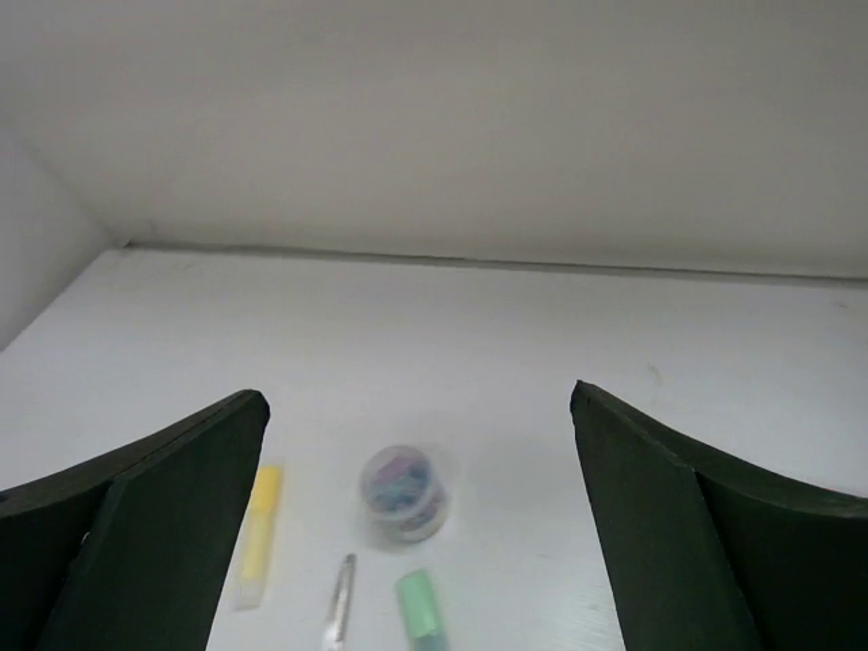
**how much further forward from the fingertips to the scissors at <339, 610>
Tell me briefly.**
The scissors at <339, 610>: 13mm.

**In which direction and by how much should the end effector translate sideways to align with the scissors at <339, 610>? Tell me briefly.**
From here, 67mm to the left.

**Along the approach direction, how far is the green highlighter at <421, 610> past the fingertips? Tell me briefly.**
Approx. 6mm.

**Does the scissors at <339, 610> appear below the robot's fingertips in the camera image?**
Yes.

